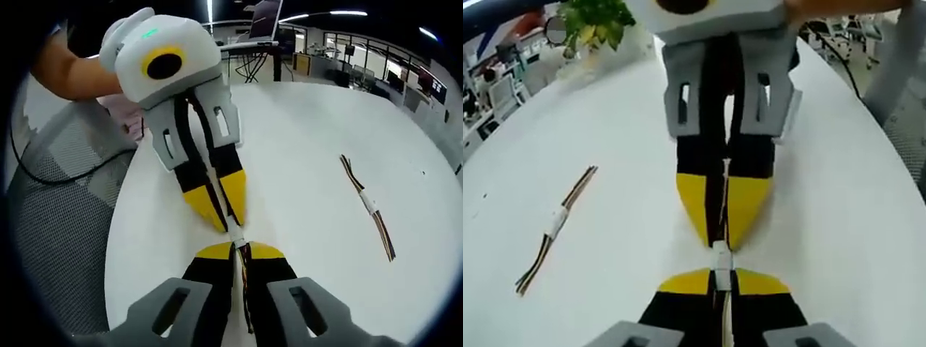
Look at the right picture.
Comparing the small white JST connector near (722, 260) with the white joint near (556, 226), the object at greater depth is the white joint.
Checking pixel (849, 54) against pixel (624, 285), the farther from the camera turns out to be pixel (849, 54).
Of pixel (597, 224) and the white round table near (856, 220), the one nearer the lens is the white round table near (856, 220).
